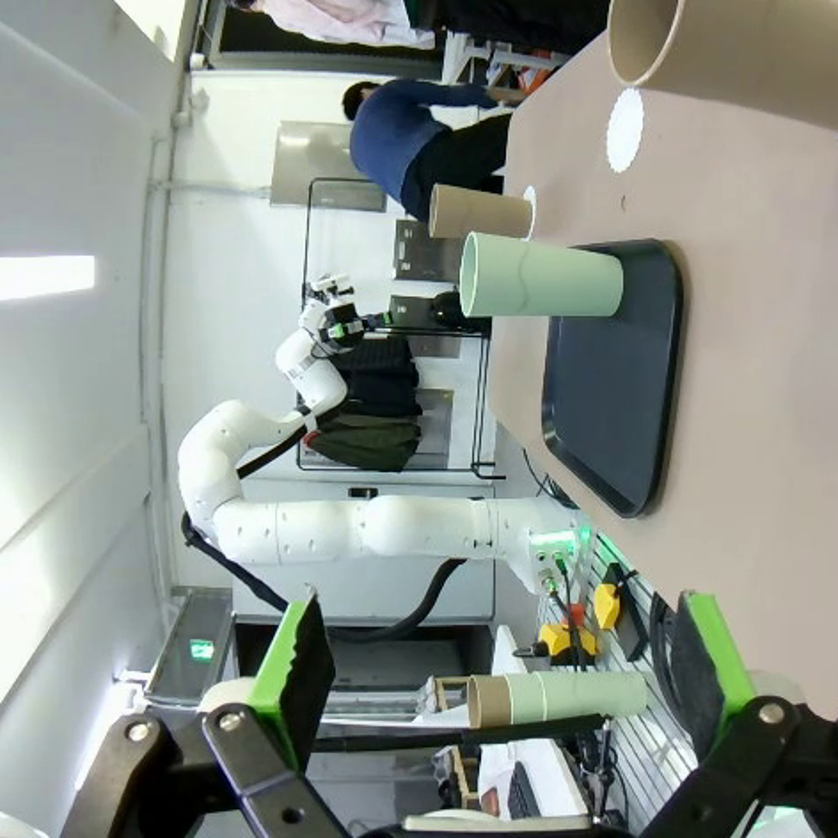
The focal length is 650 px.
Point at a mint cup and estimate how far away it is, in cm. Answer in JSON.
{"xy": [513, 277], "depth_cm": 60.5}
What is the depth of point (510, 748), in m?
1.27
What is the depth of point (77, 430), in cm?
266.8
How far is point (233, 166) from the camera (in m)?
3.58
